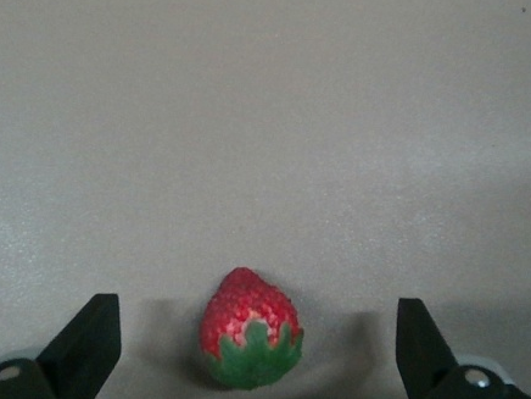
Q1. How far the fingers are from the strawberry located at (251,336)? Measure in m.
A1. 0.030

